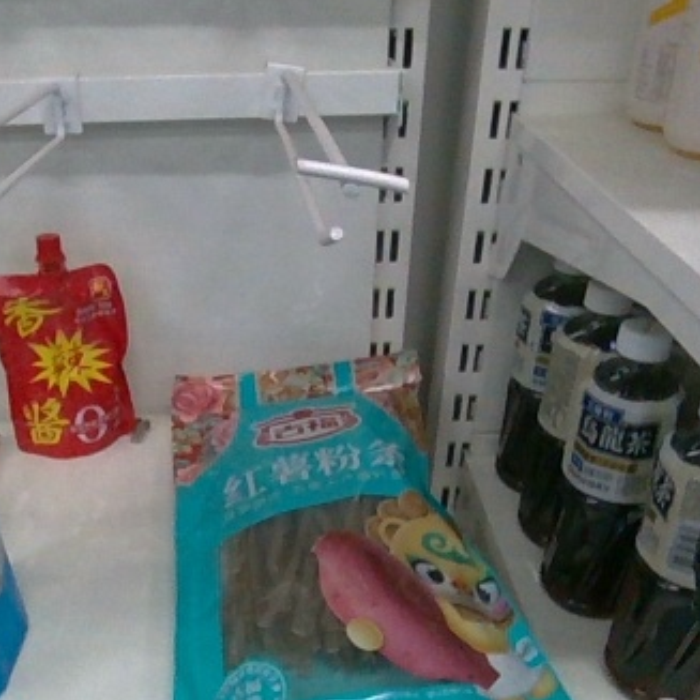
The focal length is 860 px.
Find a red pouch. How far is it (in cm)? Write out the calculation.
Pixel: (61, 335)
Edges: (1, 358), (127, 330)
Size in the image = √((127 − 1)² + (358 − 330)²) = 129 px
Physical size ≈ 9.4 cm
Depth = focal length × physical size / size in the image = 860 × 9.4 / 129 = 62.7 cm
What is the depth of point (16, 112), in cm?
56.6
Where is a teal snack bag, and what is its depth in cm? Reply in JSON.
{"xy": [360, 666], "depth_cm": 43.3}
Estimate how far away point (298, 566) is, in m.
0.503
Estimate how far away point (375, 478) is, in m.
0.555
